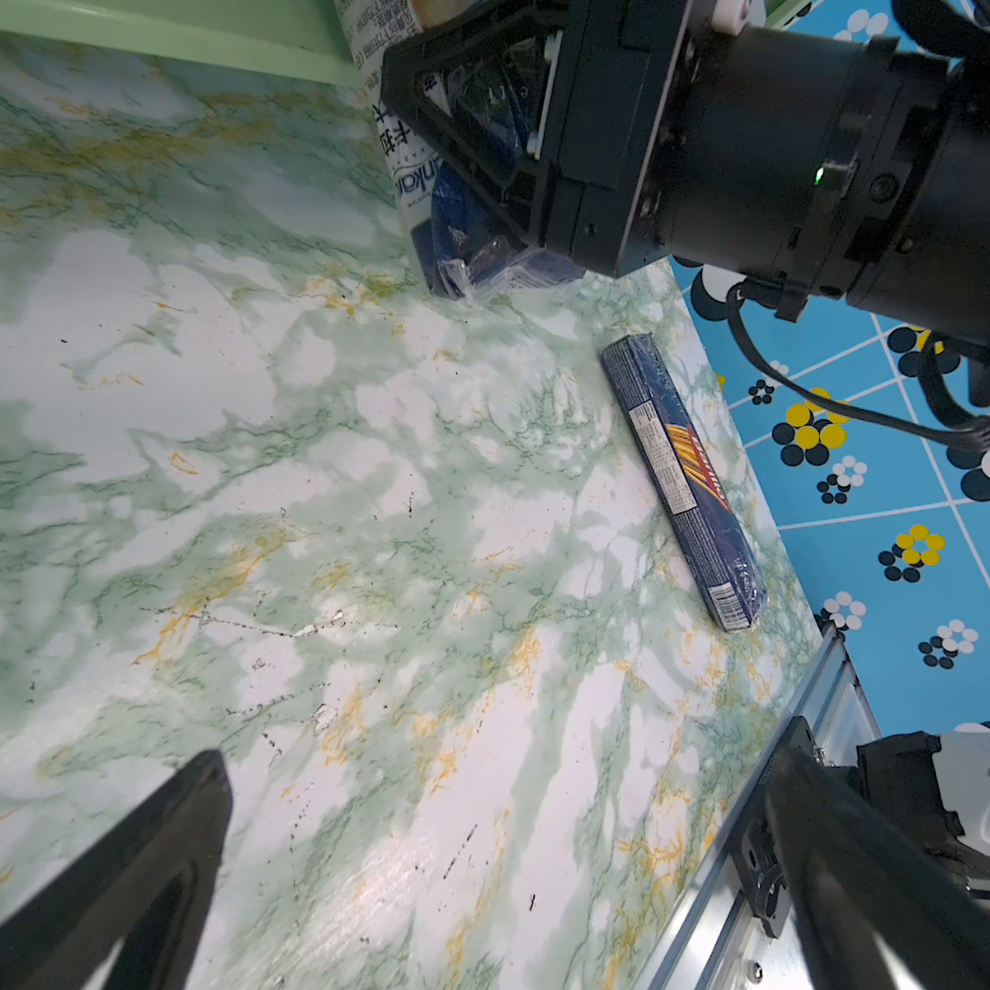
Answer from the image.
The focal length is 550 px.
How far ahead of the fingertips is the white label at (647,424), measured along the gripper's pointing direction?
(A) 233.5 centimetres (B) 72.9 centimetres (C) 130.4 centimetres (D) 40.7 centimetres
D

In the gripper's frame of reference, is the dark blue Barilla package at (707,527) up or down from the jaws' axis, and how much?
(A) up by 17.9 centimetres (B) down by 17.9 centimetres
B

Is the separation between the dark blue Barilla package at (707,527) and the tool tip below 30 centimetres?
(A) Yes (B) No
B

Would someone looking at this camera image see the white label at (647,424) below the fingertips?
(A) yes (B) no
B

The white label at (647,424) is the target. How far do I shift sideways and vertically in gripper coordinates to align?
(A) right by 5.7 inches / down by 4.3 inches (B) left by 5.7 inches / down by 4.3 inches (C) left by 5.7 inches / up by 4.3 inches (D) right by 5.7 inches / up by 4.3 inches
A

